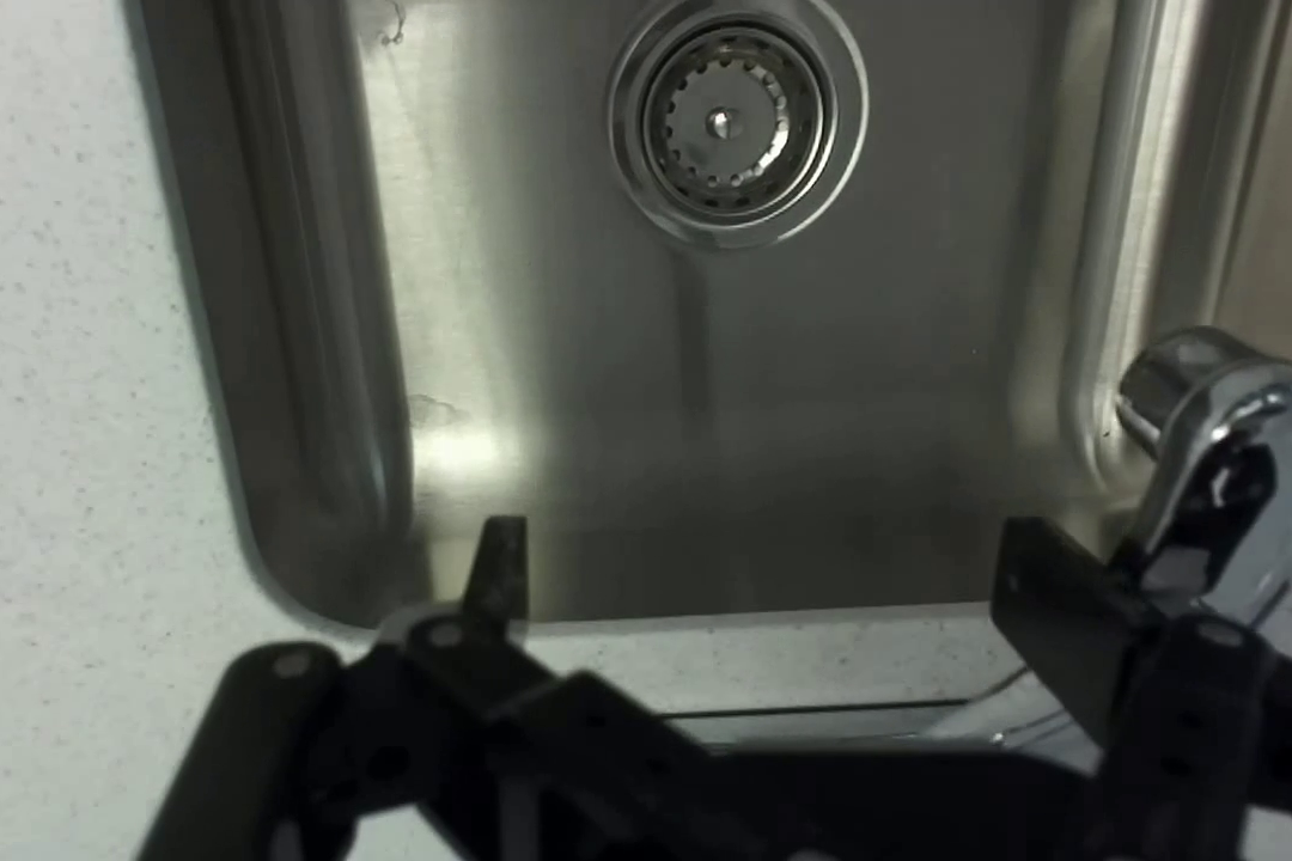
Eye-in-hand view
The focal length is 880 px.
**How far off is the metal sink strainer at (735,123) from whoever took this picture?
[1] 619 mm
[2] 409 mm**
[2] 409 mm

